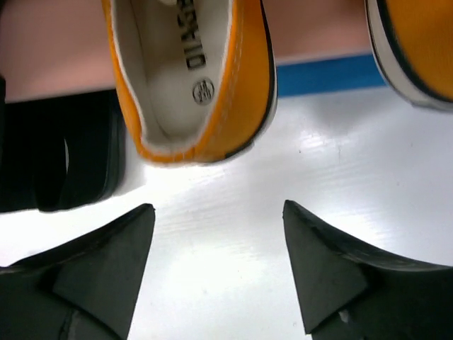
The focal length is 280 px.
- finger-to-orange sneaker at (194, 65) gap: 0.074 metres
